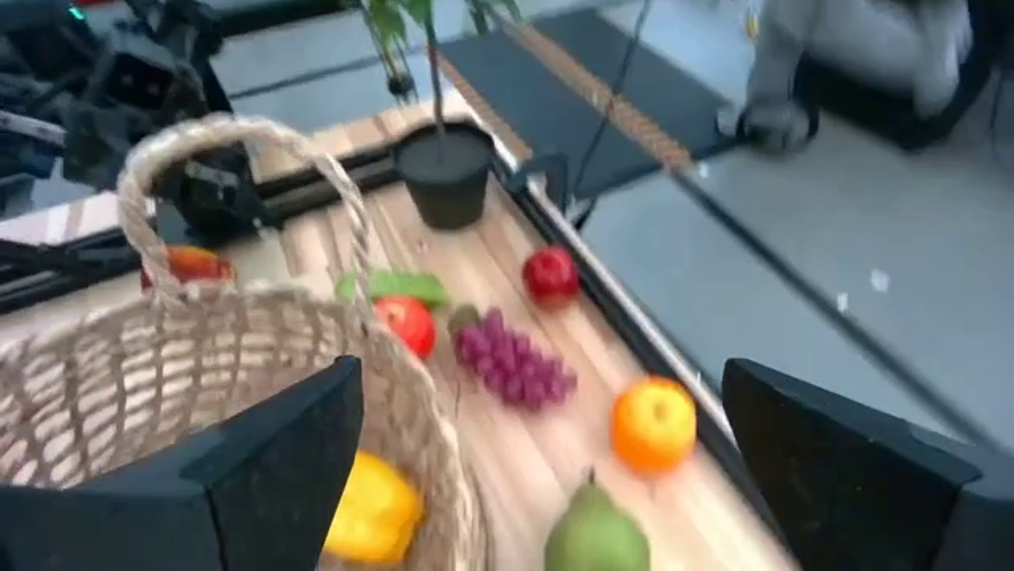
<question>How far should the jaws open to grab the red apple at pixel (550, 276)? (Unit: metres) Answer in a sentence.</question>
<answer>From the image, the width of the red apple at pixel (550, 276) is estimated at 0.057 metres.</answer>
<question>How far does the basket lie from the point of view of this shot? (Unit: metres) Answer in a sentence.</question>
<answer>The camera sees the basket at a depth of 0.370 metres.</answer>
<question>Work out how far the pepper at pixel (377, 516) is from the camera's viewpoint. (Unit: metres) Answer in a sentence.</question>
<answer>Relative to the camera, the pepper at pixel (377, 516) sits at a depth of 0.357 metres.</answer>
